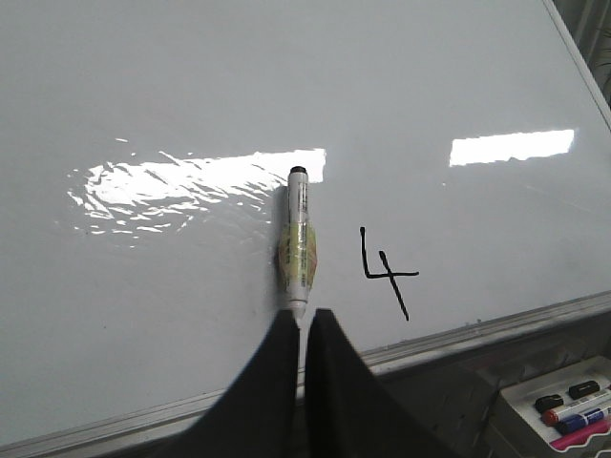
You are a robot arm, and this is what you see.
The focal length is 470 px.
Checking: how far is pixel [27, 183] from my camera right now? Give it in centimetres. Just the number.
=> 29.3
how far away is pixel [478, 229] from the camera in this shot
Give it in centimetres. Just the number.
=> 43.5
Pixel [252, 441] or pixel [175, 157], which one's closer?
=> pixel [252, 441]
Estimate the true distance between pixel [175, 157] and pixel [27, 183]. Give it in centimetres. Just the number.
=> 9.3
